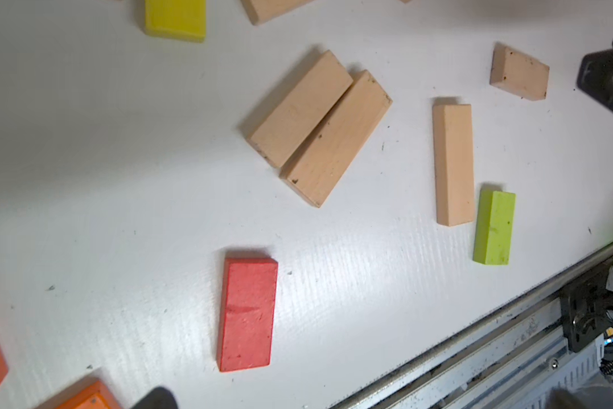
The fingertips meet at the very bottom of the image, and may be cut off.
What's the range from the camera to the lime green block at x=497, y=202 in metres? Approximately 0.321 m.
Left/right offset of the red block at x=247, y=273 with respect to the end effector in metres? Left: 0.066 m.
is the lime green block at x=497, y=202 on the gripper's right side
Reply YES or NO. YES.
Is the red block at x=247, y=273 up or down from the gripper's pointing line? Down.
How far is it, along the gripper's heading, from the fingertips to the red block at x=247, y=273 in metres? Approximately 0.115 m.
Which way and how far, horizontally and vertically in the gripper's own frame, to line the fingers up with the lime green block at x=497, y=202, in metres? Right: 0.116 m, down: 0.064 m.
